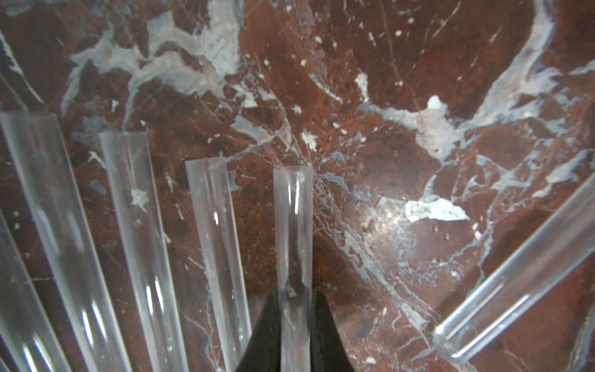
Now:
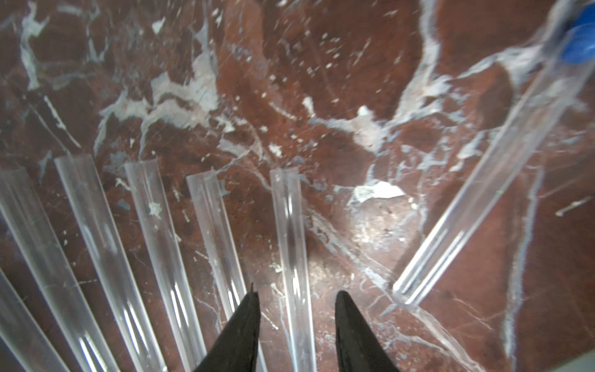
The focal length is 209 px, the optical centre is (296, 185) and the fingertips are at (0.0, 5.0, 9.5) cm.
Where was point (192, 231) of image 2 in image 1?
[186, 231]
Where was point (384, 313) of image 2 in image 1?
[416, 358]
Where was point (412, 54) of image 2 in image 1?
[514, 32]
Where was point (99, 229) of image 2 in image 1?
[61, 216]
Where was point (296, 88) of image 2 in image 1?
[348, 59]
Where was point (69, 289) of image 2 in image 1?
[19, 286]
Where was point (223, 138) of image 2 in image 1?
[240, 115]
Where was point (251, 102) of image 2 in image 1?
[285, 71]
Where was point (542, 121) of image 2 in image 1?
out of view
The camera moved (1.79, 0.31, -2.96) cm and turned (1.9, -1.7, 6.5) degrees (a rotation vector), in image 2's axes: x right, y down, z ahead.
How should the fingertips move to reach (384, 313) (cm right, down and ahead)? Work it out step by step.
Same point in image 1: (416, 358)
Lens distortion: small
With the camera's turn undone = (416, 358) rotated by (-1.9, 1.7, -6.5) degrees = (448, 358)
Shift in x = 448 − 384 = 64 px
Pixels from centre = 448 − 296 = 152 px
Depth = (focal length × move right − pixels from centre × move ahead) ÷ shift = (209 × 1.79 − 152 × (-2.96)) ÷ 64 = (374.11 − (-449.92)) ÷ 64 = 824.03 ÷ 64 = 12.9 cm
Right of the camera ≈ 5.4 cm
Down from the camera ≈ 7.4 cm
From the fingertips = (right, down, depth) − fingertips = (5.4, 7.4, 12.9) − (0.0, 5.0, 9.5) = (5.4, 2.4, 3.4) cm
Between the fingers? no
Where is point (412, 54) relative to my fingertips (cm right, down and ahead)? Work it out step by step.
Same point in image 1: (514, 32)
Lens distortion: small
With the camera's turn undone = (514, 32) rotated by (-1.9, 1.7, -6.5) degrees = (503, 14)
Shift in x = 503 − 412 = 91 px
Pixels from centre = 503 − 296 = 207 px
Depth = (focal length × move right − pixels from centre × move ahead) ÷ shift = (209 × 1.79 − 207 × (-2.96)) ÷ 91 = (374.11 − (-612.72)) ÷ 91 = 986.83 ÷ 91 = 10.8 cm
Right of the camera ≈ 6.0 cm
Down from the camera ≈ -6.3 cm
From the fingertips = (right, down, depth) − fingertips = (6.0, -6.3, 10.8) − (0.0, 5.0, 9.5) = (6.0, -11.3, 1.3) cm
Between the fingers? no
